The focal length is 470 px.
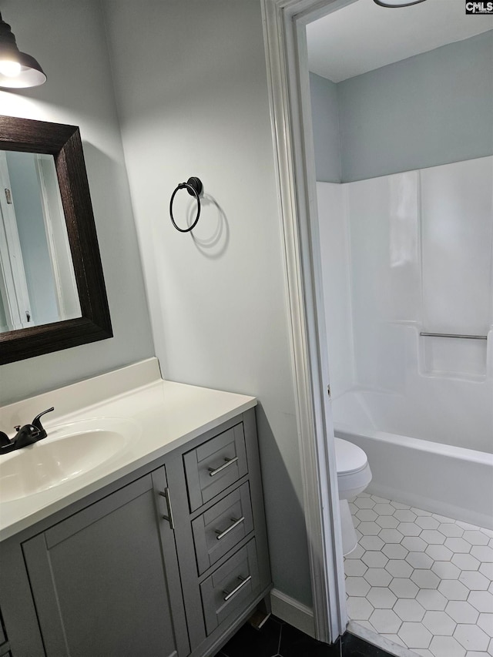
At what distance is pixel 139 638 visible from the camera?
1335 millimetres

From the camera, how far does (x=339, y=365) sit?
314 centimetres

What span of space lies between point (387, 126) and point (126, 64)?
5.60 feet

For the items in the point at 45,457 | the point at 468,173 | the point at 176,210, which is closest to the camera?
the point at 45,457

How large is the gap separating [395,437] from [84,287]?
1.71 metres

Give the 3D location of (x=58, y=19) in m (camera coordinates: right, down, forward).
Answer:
(-0.66, -1.08, 1.63)

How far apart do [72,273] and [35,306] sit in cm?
18

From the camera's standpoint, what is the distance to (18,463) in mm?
1401

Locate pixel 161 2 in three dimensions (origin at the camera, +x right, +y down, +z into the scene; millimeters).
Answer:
(-289, -1105, 1580)

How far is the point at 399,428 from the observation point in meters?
3.08

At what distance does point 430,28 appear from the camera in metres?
2.34

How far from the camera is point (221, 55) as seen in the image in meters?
1.48

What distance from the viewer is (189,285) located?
5.87 ft

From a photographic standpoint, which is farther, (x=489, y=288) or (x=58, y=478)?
(x=489, y=288)

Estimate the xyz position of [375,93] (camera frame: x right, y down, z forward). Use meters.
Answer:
(0.78, -1.43, 2.83)

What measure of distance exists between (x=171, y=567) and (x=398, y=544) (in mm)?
1219

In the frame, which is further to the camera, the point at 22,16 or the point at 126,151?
the point at 126,151

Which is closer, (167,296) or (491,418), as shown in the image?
(167,296)

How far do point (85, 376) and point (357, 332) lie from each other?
78.8 inches

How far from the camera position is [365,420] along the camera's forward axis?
3.18m

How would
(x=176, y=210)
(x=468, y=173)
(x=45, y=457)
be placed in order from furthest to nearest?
(x=468, y=173) > (x=176, y=210) > (x=45, y=457)

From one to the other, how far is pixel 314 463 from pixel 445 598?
86 cm

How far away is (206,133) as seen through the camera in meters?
1.58
